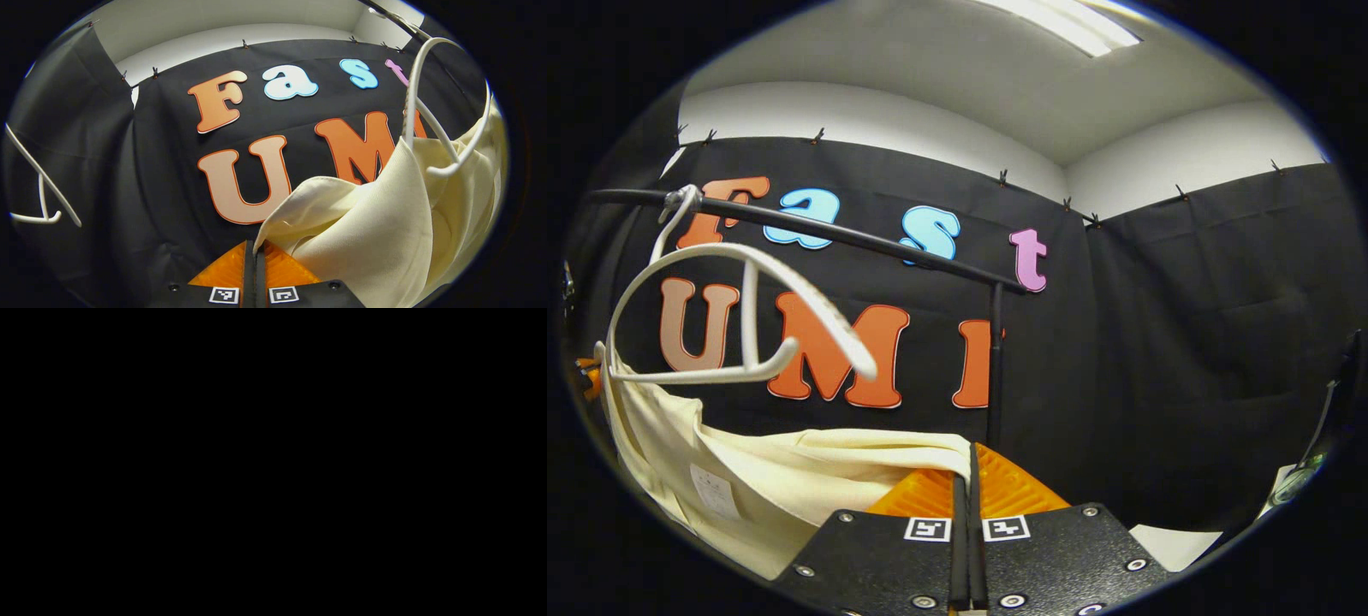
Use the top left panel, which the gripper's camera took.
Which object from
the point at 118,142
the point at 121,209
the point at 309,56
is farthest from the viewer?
the point at 309,56

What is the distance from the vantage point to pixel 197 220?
0.568 metres

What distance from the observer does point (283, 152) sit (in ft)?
1.866

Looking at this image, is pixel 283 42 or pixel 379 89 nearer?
pixel 379 89

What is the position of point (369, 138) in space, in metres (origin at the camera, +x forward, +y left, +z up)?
(0.543, -0.350, 0.067)

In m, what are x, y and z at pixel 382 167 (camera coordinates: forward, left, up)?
(0.519, -0.397, -0.044)

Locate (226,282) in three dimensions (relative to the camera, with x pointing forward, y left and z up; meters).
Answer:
(0.063, 0.023, -0.078)

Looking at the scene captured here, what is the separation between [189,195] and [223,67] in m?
0.692

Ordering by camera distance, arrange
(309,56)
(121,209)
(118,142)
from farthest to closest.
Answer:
(309,56), (118,142), (121,209)

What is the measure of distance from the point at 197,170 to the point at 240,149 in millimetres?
201

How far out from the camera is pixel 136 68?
78.0 cm

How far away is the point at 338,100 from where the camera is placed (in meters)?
0.601

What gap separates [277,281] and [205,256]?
0.654 m

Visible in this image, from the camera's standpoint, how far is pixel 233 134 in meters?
0.600

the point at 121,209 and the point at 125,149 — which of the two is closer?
the point at 121,209

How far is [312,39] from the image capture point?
0.702 metres

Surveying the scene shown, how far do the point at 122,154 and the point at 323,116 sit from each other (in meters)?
0.860

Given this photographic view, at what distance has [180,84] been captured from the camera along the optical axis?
2.260 ft

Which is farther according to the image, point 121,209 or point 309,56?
point 309,56

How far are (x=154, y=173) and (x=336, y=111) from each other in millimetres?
779

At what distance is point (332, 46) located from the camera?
0.667 meters

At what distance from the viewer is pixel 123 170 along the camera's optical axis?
500mm

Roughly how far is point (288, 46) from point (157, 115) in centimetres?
78.9
